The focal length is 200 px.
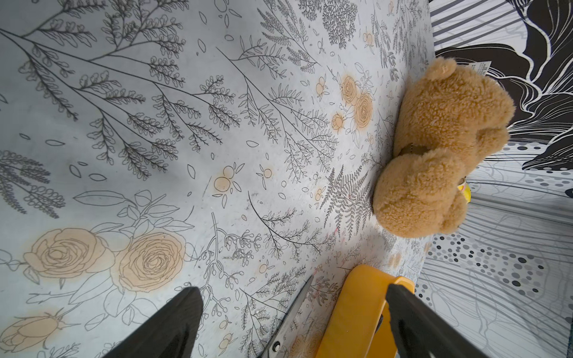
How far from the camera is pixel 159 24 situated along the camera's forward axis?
4.46 inches

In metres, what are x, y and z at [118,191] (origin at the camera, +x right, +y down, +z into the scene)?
(-0.098, 0.006, 0.115)

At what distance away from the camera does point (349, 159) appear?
0.266 metres

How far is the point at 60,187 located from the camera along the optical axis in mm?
100

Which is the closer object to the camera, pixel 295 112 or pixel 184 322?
pixel 184 322

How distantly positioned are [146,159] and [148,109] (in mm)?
27

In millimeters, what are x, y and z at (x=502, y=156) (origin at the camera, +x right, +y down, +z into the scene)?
(567, -60, 539)

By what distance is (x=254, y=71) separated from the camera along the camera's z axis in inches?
6.13

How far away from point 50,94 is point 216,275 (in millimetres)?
142

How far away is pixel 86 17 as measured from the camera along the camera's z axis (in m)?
0.096

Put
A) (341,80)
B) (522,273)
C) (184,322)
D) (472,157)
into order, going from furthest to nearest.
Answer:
(522,273) → (472,157) → (341,80) → (184,322)

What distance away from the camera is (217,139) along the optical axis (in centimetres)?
14.7

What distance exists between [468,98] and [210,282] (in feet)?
1.149

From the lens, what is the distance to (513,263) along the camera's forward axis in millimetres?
605

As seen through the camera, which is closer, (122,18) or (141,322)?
(122,18)

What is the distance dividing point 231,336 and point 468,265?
800mm

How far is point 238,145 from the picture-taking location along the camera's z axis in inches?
6.25

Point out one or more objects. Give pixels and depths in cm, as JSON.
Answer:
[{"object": "box", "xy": [354, 309], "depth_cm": 28.9}]
